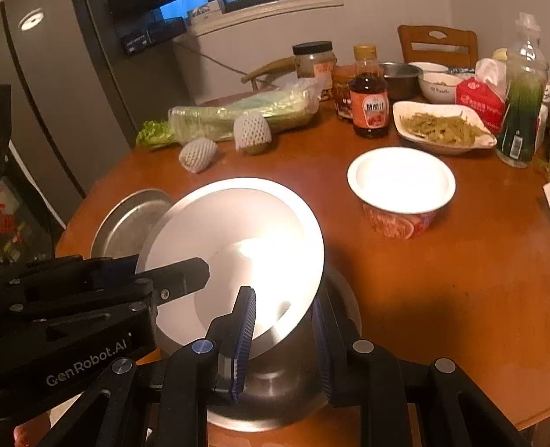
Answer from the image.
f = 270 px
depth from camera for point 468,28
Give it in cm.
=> 79.2cm from the camera.
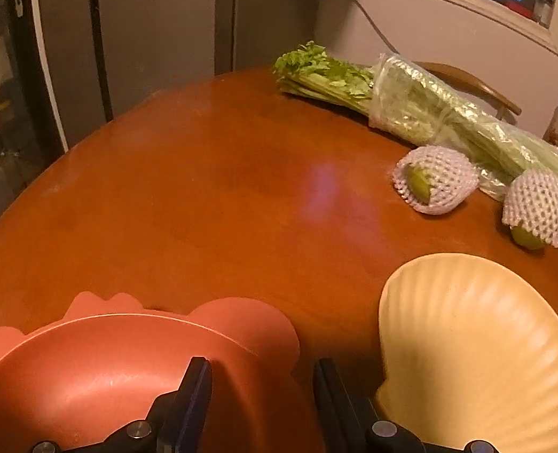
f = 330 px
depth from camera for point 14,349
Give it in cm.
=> 9.7cm from the camera.
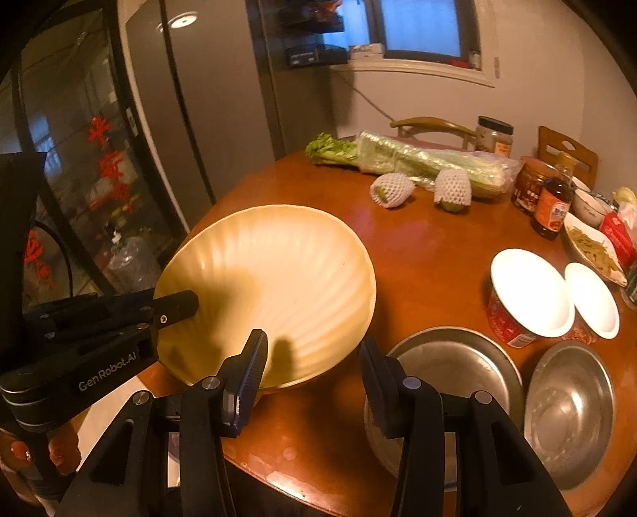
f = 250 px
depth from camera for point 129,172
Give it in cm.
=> 116.2cm from the camera.
